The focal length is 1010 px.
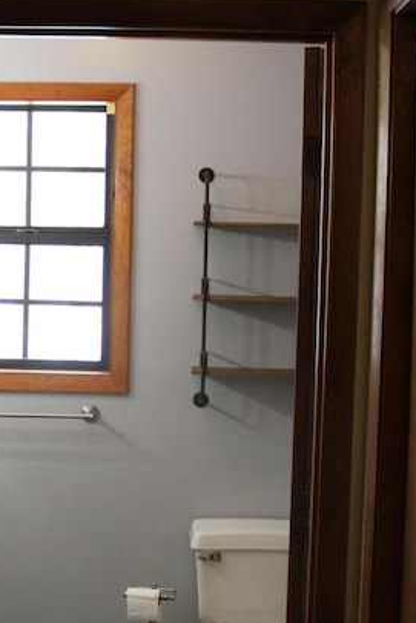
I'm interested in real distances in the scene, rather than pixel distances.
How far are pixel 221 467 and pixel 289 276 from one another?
0.70 meters

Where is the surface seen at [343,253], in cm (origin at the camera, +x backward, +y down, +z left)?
(-203, -11, -27)

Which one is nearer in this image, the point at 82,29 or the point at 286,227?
the point at 82,29

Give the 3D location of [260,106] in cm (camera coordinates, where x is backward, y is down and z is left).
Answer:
(-350, -70, -17)

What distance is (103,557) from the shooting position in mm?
3517

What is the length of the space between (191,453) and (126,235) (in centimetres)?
79

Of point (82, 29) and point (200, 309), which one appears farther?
point (200, 309)

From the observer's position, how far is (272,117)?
350 cm

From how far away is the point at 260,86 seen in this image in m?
3.50

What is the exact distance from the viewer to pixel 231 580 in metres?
3.35

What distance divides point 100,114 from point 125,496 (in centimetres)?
134

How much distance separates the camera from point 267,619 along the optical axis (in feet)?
11.0

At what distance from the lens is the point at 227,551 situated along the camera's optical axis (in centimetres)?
335

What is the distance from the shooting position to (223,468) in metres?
3.51

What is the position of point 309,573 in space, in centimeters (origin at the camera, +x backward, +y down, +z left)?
(-212, 55, -21)

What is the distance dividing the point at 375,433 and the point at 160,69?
1972 millimetres

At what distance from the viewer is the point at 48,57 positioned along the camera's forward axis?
3494 mm

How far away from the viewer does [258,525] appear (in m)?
3.43

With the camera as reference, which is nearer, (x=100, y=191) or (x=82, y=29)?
(x=82, y=29)

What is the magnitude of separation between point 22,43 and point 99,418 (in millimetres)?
1315

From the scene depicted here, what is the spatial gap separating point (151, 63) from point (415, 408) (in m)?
2.05
